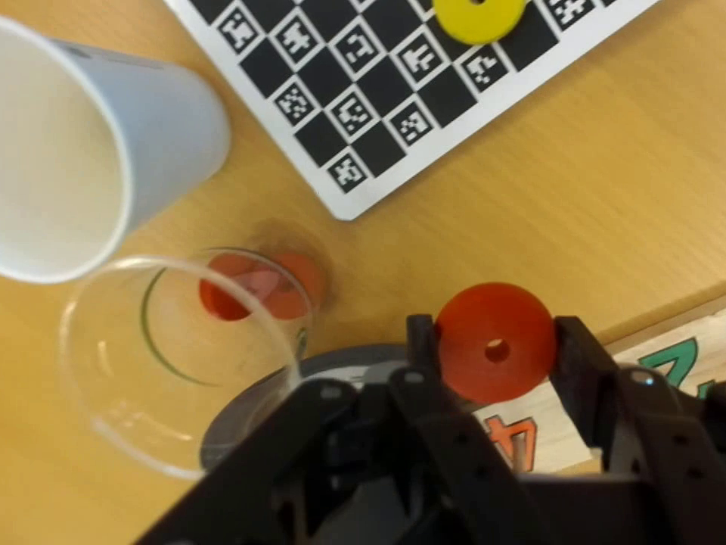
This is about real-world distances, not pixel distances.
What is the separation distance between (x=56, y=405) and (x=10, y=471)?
0.276ft

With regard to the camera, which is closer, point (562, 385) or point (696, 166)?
point (562, 385)

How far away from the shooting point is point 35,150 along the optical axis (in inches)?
9.75

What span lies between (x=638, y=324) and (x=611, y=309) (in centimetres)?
1.6

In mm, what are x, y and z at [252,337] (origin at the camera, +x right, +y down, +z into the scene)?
(-64, 38, 327)

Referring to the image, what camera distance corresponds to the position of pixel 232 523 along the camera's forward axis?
0.085 metres

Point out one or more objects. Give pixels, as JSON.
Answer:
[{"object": "single clear plastic cup", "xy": [128, 364]}]

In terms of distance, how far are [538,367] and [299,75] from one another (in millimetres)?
173

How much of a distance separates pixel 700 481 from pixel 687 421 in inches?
0.67

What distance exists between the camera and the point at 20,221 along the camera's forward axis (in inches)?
9.04

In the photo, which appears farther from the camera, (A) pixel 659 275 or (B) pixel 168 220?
(B) pixel 168 220

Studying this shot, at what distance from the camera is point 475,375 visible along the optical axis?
0.163 m

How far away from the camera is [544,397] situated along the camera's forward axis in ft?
0.942

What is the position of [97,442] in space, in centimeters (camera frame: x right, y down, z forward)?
(-18.1, 11.6, 38.9)

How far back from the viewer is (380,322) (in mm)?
305

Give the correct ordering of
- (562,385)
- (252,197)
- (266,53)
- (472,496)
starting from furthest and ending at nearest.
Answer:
(252,197), (266,53), (562,385), (472,496)

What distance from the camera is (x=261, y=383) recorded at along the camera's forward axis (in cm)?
30.2

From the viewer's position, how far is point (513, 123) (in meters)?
0.252
